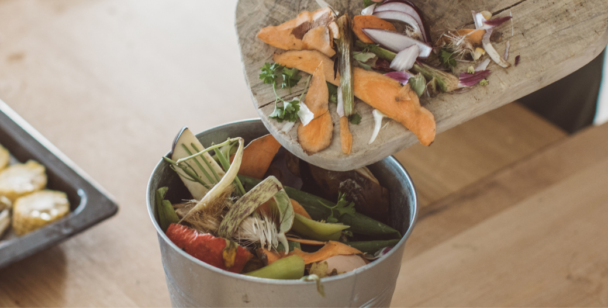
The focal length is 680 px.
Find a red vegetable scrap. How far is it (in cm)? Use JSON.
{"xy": [209, 248], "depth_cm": 43.9}
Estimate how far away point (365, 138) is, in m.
0.486
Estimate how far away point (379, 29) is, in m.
0.535
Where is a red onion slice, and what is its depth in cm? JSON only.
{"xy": [397, 41], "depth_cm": 53.5}
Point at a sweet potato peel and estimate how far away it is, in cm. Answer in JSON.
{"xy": [371, 92], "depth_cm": 50.4}
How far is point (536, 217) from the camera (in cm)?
68.5
